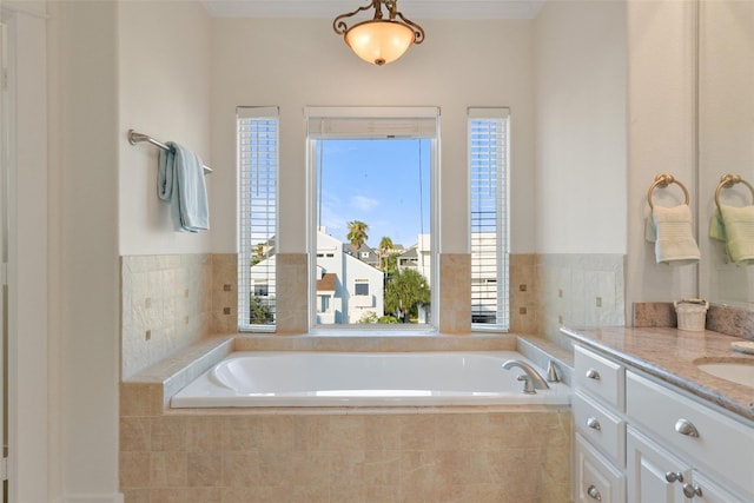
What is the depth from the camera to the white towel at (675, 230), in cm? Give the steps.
Edge pixels: (678, 204), (678, 262)
Actual size across the view ~ 23.8 cm
Size in the image = 262 - 204 = 58 px
Focal length ~ 420 px
Distance from the camera = focal length * actual size / size in the image = 420 * 23.8 / 58 = 172.3 cm
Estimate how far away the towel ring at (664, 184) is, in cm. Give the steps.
Edge pixels: (646, 195), (689, 195)
Actual size across the view ~ 18.6 cm
Size in the image = 689 - 646 = 43 px
Distance from the camera = focal length * actual size / size in the image = 420 * 18.6 / 43 = 181.7 cm
